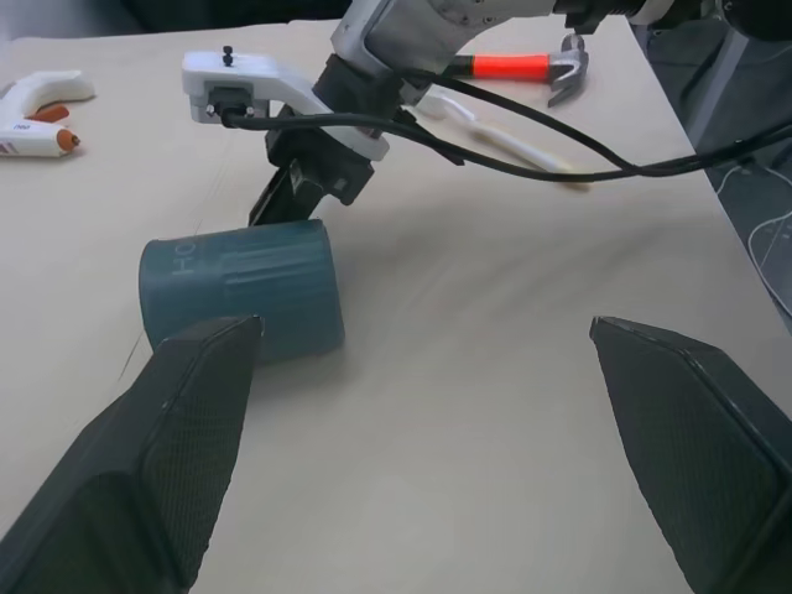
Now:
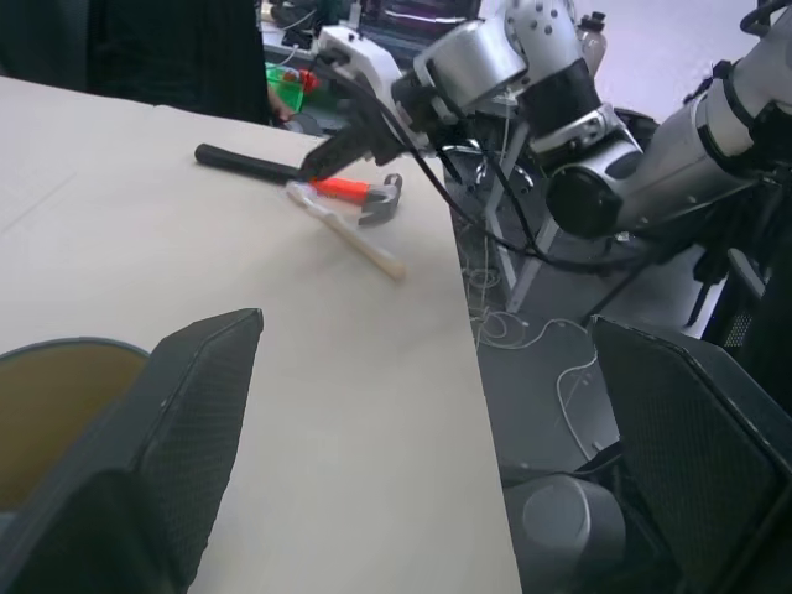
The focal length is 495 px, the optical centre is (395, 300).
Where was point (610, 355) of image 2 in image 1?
on the gripper
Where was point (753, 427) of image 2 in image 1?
on the gripper
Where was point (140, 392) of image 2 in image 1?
on the gripper
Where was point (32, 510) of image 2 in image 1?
on the gripper
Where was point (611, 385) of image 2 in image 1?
on the gripper
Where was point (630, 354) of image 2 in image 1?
on the gripper
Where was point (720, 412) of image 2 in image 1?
on the gripper
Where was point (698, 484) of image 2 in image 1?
on the gripper
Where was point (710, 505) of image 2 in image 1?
on the gripper
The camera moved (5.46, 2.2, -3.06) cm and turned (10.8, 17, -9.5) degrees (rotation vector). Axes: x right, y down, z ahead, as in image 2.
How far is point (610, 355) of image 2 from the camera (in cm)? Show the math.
Same point in image 1: it moves with the camera, so can't triangulate
Depth by eye ≈ 9.7 cm
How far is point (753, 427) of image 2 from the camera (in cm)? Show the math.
Same point in image 1: it moves with the camera, so can't triangulate
Depth by eye ≈ 6.2 cm
